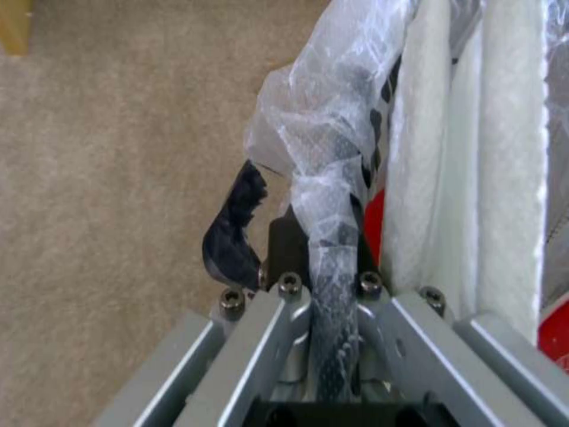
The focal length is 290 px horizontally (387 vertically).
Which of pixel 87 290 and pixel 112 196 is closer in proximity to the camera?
pixel 87 290

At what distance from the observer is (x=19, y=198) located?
403 mm

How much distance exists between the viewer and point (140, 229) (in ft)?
1.392

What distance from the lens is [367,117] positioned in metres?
0.120

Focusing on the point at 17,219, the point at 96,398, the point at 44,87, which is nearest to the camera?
the point at 96,398

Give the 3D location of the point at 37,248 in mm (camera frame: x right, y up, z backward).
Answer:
(-335, -33, -389)

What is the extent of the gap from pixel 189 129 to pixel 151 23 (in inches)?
7.45

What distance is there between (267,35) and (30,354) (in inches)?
21.34

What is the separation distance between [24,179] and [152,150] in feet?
0.573

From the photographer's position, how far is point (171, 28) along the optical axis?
0.543 meters

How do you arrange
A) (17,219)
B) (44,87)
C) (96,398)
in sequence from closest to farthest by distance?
(96,398) → (17,219) → (44,87)

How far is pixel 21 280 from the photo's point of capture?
1.229 feet

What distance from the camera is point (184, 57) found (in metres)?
0.529

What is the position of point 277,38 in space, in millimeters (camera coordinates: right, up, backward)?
(-14, 271, -589)

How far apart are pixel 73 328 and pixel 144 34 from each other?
0.390m

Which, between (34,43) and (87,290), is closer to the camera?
(87,290)

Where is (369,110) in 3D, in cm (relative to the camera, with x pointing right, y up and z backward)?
(3.6, 3.3, -12.0)

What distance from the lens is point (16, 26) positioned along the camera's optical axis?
0.453 metres

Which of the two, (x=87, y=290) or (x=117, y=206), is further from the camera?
(x=117, y=206)

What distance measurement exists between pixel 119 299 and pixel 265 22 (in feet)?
1.544

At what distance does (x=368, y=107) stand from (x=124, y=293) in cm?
39.1

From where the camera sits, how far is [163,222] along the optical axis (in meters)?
0.434

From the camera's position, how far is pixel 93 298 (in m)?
0.386
